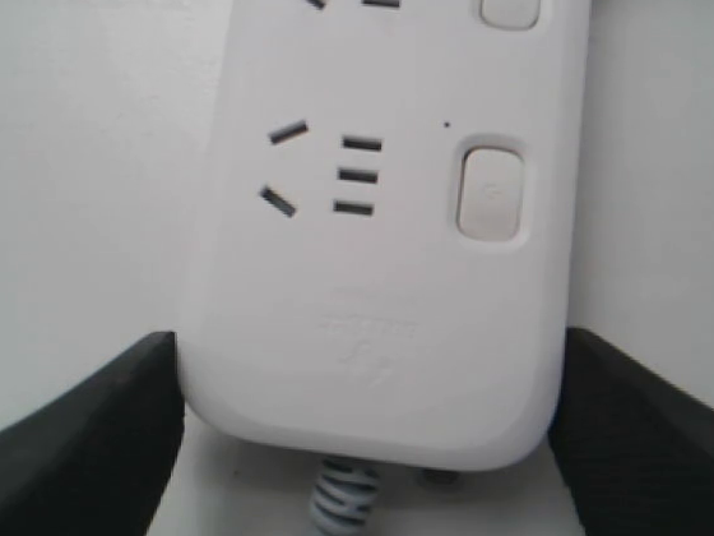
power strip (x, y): (379, 287)
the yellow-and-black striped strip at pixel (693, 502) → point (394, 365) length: Yellow-and-black striped strip not found.
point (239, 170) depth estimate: 109 millimeters.
